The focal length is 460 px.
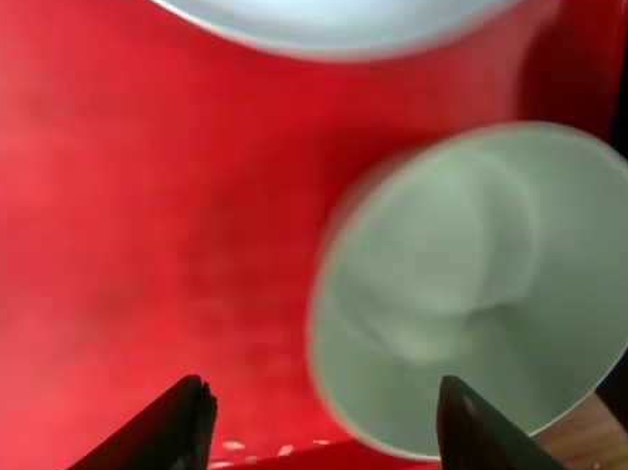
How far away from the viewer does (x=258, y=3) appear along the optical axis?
140mm

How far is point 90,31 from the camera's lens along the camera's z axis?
14.0cm

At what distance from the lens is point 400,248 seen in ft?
0.598

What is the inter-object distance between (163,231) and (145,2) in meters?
0.074

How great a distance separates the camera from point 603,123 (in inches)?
6.72

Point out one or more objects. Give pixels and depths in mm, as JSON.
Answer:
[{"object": "red tray", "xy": [40, 193], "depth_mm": 153}, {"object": "bowl", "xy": [481, 292], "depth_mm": 195}, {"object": "pale blue plate", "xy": [325, 9], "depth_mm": 144}]

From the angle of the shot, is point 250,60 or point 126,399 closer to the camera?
point 250,60

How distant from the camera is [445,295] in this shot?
19.4 cm

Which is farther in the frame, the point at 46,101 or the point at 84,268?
the point at 84,268

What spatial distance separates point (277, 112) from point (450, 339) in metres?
0.120

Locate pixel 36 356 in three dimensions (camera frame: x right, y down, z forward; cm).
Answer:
(-10.4, 4.5, 17.3)

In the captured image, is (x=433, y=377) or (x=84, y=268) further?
(x=433, y=377)

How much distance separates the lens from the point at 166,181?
0.523ft

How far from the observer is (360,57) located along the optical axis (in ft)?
0.513

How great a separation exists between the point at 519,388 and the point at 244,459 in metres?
0.124

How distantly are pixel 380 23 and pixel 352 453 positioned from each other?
0.183m

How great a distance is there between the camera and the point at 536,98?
6.79 inches

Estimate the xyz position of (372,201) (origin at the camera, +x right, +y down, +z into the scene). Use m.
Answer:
(0.021, -0.012, 0.166)
